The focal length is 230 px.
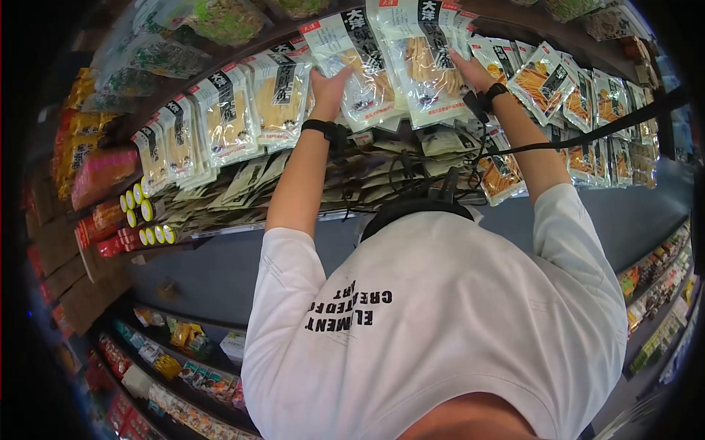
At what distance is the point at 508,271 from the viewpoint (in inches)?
8.14

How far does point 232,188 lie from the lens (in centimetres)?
60.8

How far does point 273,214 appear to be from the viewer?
318 mm

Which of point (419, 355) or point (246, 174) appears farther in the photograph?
point (246, 174)

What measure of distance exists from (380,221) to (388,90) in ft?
0.926

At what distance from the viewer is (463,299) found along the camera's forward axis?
201 millimetres

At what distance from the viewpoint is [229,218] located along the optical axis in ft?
2.114

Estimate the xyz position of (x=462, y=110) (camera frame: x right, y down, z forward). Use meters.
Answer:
(0.216, -0.253, 0.421)

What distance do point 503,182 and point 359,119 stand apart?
0.478 m

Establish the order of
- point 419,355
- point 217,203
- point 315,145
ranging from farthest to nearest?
point 217,203 → point 315,145 → point 419,355

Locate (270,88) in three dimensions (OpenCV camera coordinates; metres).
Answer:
(-0.248, -0.357, 0.476)

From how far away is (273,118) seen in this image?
503 mm

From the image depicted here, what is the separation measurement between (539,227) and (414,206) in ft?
0.742

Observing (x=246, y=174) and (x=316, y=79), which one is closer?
(x=316, y=79)

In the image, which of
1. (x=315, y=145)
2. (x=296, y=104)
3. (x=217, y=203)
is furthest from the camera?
(x=217, y=203)

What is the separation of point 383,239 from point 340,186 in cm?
31.0

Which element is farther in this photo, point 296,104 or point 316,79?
point 296,104

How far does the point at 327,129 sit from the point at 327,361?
364 mm

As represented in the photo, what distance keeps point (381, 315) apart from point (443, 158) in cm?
43.4

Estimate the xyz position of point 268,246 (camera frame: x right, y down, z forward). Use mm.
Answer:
(-132, 30, 290)

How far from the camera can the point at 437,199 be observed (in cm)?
41.3

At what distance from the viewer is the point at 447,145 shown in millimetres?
526

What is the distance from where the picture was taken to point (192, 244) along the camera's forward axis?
0.866m
